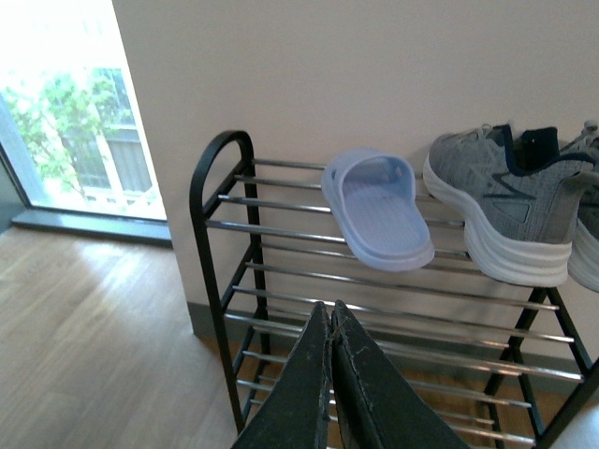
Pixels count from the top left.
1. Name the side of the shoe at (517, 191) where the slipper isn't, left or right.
Right
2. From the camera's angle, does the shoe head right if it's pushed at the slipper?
No
